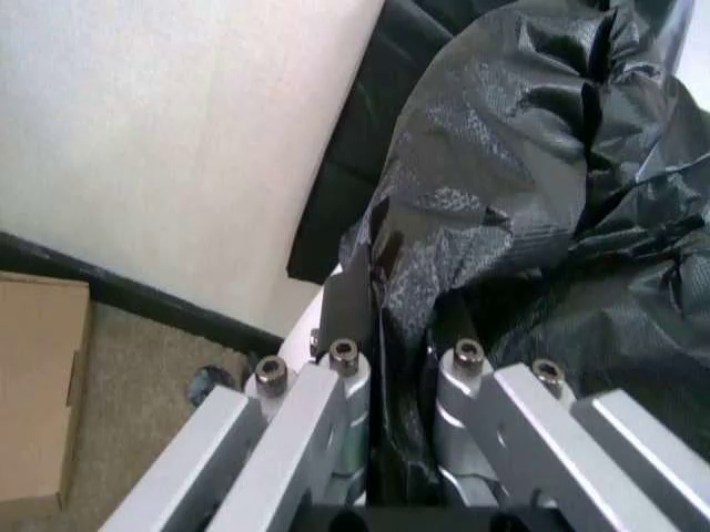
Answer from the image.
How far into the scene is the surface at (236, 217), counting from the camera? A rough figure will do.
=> around 0.41 metres
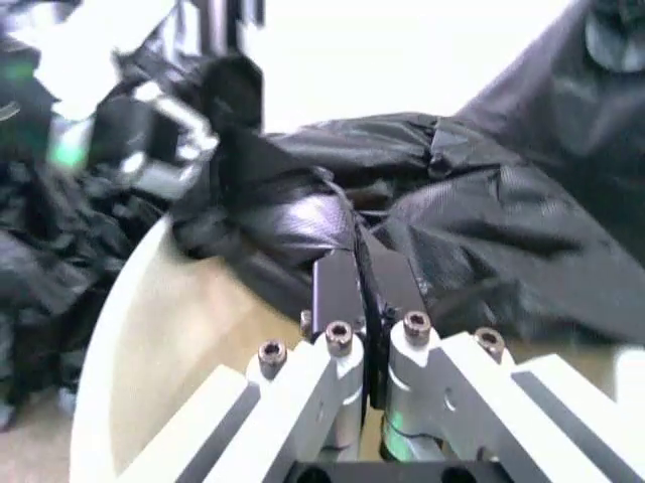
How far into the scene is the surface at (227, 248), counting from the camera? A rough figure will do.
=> around 0.19 metres
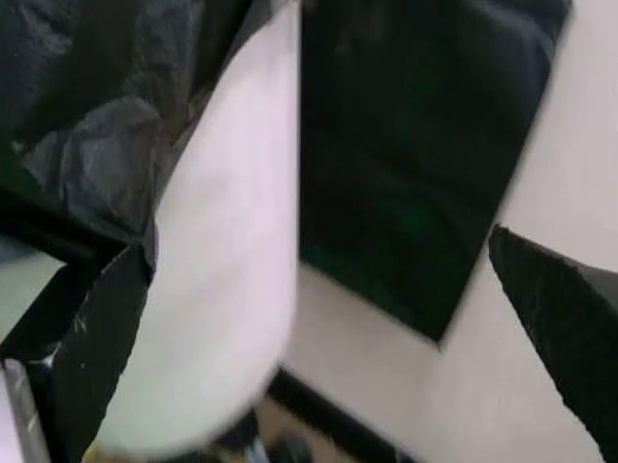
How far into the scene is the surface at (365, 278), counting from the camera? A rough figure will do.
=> around 0.42 metres
